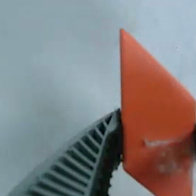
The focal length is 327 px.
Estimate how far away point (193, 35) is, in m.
0.189
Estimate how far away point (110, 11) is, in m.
0.195
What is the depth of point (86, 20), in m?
0.198
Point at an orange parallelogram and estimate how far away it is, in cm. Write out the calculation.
Position in the image: (155, 101)
Opposite edges: (122, 125), (195, 124)
Size in pixels = sqrt((195 - 122)^2 + (125 - 124)^2) = 73 px
True size: about 2.7 cm
Depth = focal length * true size / size in pixels = 327 * 2.7 / 73 = 12.1 cm
